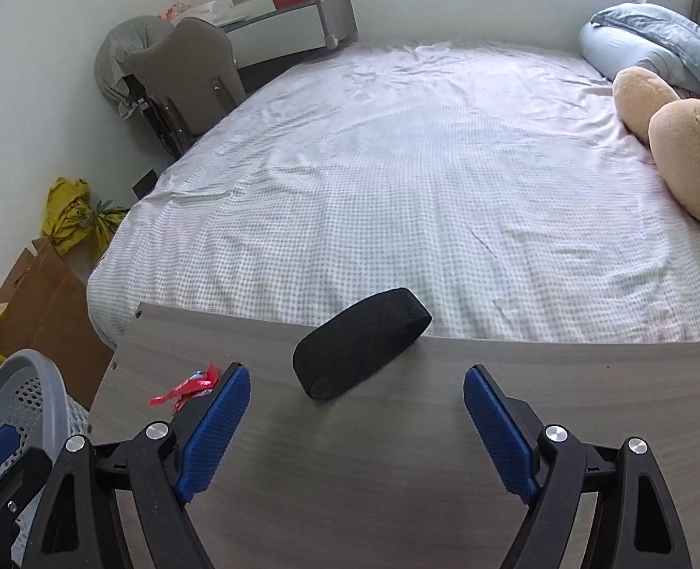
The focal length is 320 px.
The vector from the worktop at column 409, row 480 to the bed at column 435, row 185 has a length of 345 mm.
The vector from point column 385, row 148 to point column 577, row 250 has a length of 326 mm.
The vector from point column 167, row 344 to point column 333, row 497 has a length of 152 mm.
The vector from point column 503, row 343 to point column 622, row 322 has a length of 195 mm.
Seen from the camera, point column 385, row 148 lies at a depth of 472 mm.
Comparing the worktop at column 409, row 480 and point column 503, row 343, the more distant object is point column 503, row 343.
